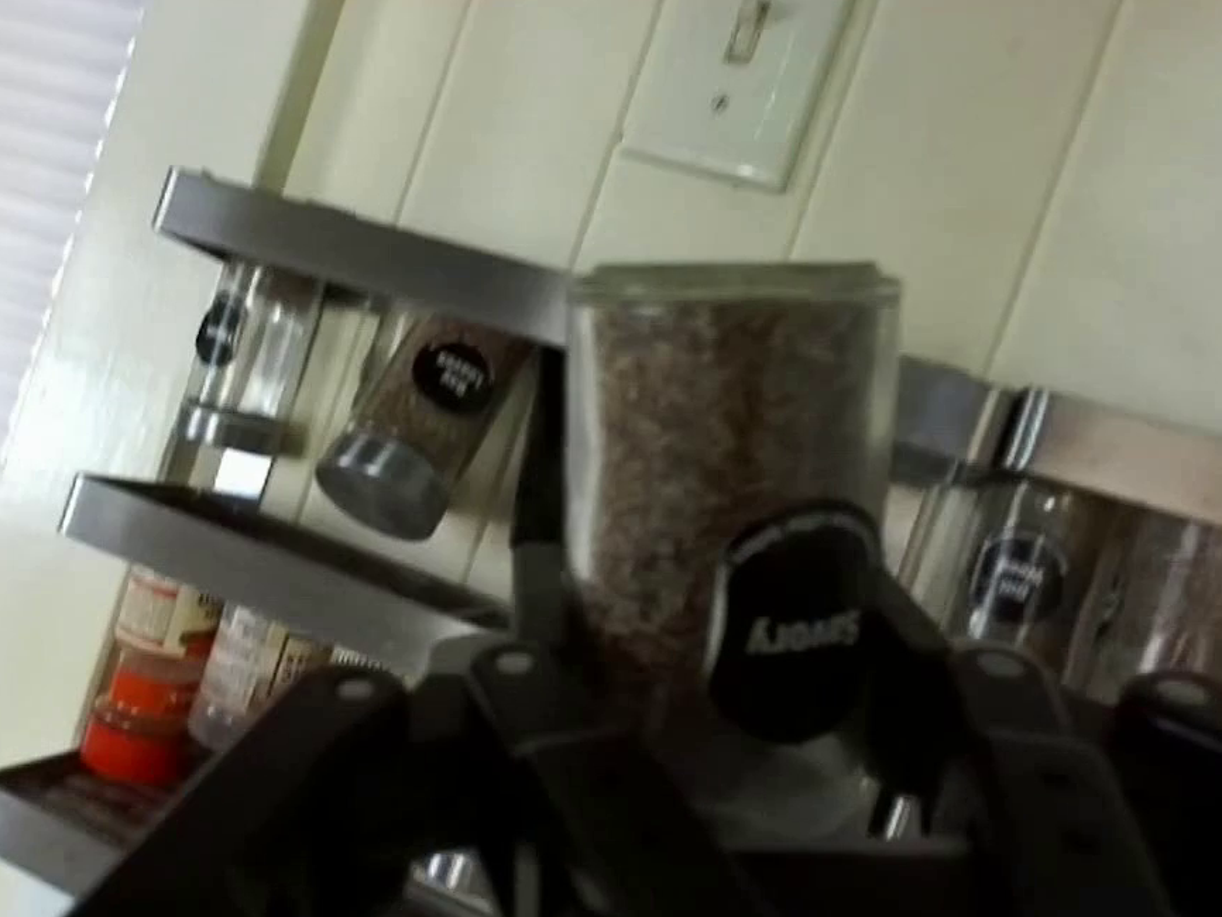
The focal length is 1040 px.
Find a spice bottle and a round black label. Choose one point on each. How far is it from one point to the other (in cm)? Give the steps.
Spice bottle: pixel (401, 452), depth ≈ 32.7 cm
Round black label: pixel (452, 374), depth ≈ 34.1 cm
Difference across the image ≈ 3.0 cm
Depth difference = 34.1 − 32.7 = 1.4 cm
Straight-line distance = √(difference across the image² + depth difference²) = √(3.0² + 1.4²) = 3.3 cm
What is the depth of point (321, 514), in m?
0.448
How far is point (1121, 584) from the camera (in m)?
0.305
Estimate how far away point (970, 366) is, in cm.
38.5
